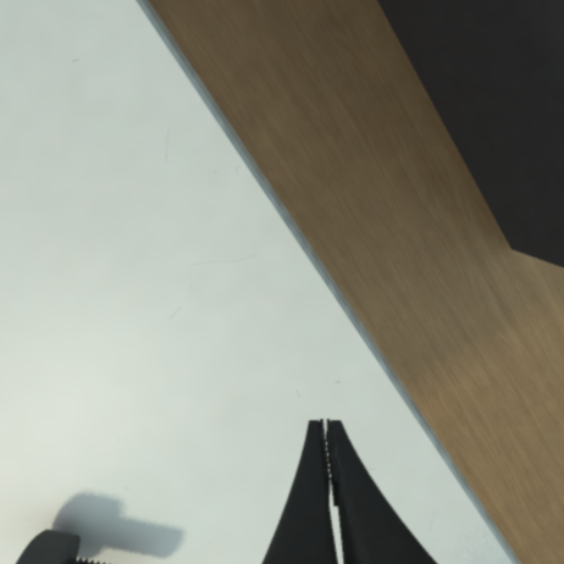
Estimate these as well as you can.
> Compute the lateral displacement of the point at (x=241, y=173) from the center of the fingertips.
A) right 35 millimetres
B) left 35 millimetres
B)
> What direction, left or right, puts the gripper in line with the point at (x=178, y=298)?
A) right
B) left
B)
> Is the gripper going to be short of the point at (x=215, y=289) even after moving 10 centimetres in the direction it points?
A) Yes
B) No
B)
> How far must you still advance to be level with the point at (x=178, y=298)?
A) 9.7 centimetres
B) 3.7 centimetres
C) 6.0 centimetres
C)
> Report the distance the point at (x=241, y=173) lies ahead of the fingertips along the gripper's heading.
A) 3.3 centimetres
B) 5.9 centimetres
B)
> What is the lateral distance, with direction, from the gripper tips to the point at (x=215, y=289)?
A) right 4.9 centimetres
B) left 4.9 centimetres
B)
